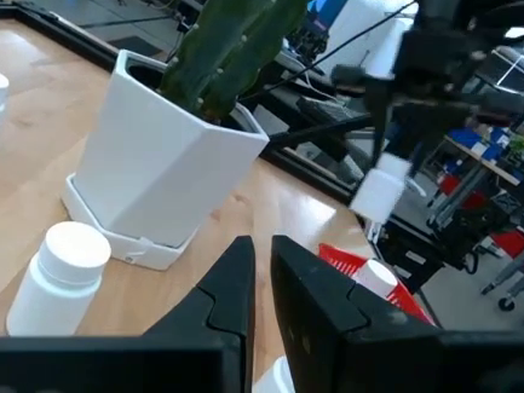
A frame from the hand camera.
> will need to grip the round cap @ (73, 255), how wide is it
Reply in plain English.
3.4 cm or so.
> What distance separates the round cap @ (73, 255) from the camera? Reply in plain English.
I'd estimate 20.4 cm.
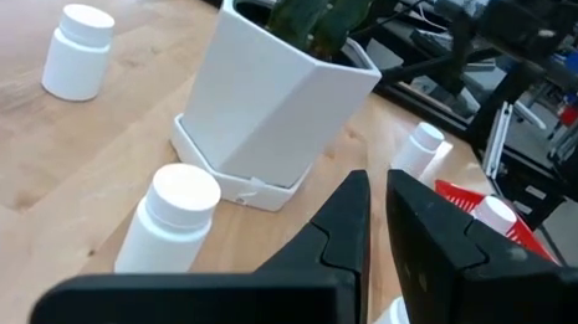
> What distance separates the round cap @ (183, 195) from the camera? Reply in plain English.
I'd estimate 20.6 cm.
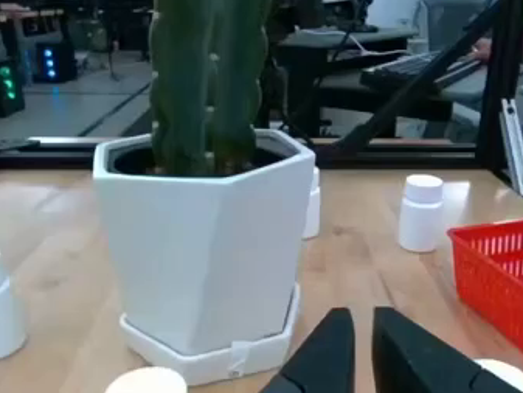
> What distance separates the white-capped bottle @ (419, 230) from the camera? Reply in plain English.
I'd estimate 49.9 cm.
